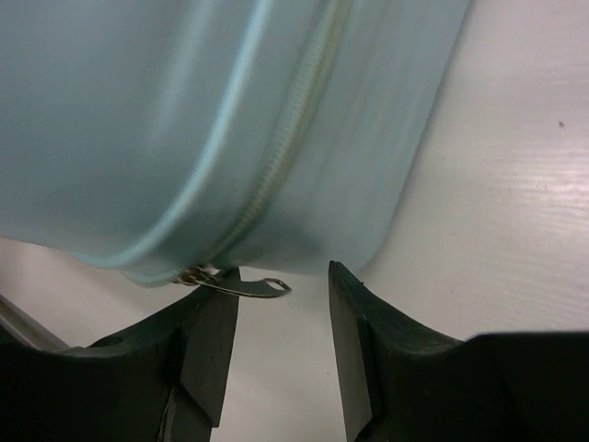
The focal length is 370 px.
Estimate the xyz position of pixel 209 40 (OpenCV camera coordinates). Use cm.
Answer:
(-2.3, -4.9, 9.6)

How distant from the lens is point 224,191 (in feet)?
0.366

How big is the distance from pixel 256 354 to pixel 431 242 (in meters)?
0.138

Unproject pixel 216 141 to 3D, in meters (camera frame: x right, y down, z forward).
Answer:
(-0.023, -0.023, 0.103)

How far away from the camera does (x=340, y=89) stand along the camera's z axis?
0.435 ft

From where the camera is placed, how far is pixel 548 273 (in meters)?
0.168

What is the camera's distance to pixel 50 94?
82mm

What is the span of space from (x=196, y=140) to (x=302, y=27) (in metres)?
0.047

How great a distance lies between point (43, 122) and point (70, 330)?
0.384 m

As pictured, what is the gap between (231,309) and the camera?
0.119 m

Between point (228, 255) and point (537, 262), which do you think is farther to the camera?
point (537, 262)

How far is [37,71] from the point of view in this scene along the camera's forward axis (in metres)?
0.080

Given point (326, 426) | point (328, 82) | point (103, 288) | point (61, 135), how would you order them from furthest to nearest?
point (103, 288) > point (326, 426) > point (328, 82) > point (61, 135)

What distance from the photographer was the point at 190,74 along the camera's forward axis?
9.6 cm

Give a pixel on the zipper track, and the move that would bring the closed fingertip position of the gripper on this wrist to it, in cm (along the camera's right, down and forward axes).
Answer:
[286,157], offset (0.2, -4.1, -2.9)

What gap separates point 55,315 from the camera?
1.353ft

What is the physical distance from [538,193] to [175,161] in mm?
169

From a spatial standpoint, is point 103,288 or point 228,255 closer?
point 228,255
